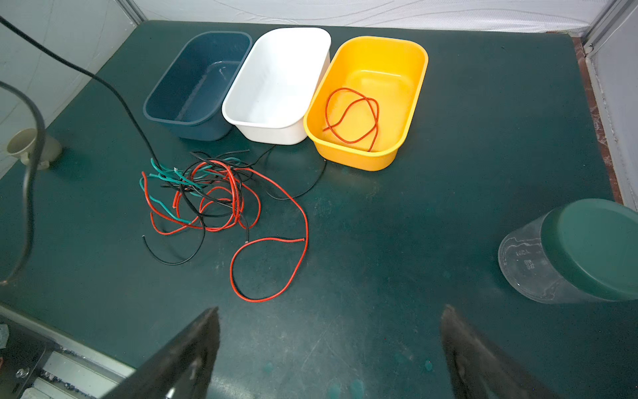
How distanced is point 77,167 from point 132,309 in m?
0.35

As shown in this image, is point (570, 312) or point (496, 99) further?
point (496, 99)

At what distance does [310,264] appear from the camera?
1.078ft

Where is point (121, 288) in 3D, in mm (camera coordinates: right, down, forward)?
(-327, 141, 352)

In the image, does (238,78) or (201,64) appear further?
(201,64)

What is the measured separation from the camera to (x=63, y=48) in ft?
1.90

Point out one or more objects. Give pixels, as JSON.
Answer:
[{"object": "black cable", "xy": [113, 90]}]

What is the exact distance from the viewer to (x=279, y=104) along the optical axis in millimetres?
470

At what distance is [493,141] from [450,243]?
0.612 feet

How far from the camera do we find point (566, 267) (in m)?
0.20

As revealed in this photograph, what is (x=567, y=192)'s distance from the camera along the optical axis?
0.32 meters

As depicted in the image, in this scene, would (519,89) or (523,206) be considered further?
(519,89)

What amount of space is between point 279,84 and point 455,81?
35.9 centimetres

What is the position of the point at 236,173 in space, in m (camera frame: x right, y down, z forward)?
(-0.170, -0.033, 0.405)

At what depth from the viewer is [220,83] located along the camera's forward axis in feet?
1.72

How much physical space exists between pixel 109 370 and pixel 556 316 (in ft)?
1.89

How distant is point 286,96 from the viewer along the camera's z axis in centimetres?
47.6

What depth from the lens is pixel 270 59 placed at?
0.50 m
